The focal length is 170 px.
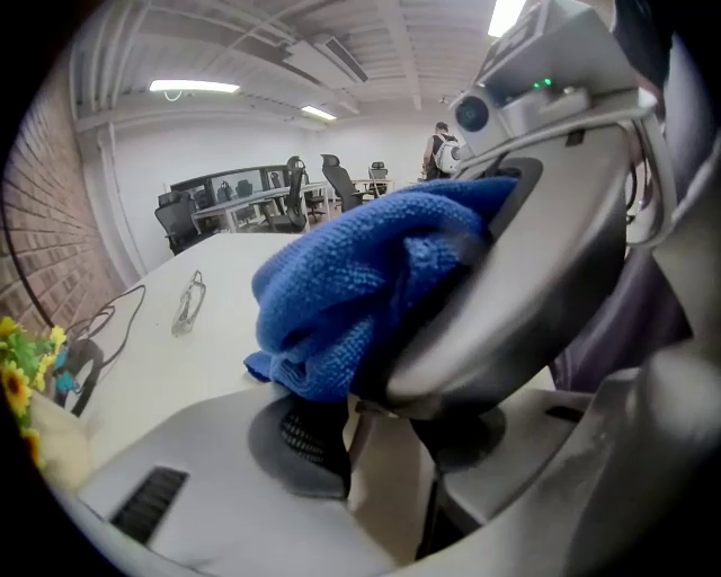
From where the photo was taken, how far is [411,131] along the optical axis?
3.46 meters

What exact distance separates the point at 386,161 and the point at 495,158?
4.97 metres

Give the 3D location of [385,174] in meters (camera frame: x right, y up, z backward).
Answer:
(0.275, 2.669, -3.786)

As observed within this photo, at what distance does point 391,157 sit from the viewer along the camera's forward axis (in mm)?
3868

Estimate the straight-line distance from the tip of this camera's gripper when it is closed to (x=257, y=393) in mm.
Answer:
83

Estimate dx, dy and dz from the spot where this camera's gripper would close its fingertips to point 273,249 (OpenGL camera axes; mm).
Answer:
(-212, 119, -200)

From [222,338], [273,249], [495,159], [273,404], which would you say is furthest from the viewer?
[273,249]

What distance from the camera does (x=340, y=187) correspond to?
6.076 ft

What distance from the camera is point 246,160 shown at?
2791 millimetres

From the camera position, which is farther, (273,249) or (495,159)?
(273,249)

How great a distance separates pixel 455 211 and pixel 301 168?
6.863 ft

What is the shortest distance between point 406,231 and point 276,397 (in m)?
0.07

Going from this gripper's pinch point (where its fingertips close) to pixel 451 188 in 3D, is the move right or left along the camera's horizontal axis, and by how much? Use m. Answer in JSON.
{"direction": "right", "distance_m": 0.017}

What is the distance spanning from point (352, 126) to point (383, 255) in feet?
18.30

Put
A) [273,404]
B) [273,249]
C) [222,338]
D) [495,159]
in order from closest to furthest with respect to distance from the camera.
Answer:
[273,404], [495,159], [222,338], [273,249]

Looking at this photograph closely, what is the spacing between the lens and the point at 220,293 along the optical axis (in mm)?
193

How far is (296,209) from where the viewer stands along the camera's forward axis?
5.625 feet

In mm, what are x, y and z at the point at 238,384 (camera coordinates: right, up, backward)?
(-107, -81, -100)

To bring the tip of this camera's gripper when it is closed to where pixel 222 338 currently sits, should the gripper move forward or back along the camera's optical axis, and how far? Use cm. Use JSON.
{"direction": "forward", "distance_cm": 2.4}

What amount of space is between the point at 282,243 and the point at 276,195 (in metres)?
2.24

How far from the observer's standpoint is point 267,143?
3044 mm

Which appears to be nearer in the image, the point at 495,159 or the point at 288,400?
the point at 288,400

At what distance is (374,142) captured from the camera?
12.358ft

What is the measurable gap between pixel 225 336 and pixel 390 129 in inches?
209.46

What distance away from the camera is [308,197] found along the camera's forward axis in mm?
3255

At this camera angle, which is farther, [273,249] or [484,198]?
[273,249]

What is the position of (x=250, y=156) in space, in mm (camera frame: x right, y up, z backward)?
(-2835, 2883, -2831)
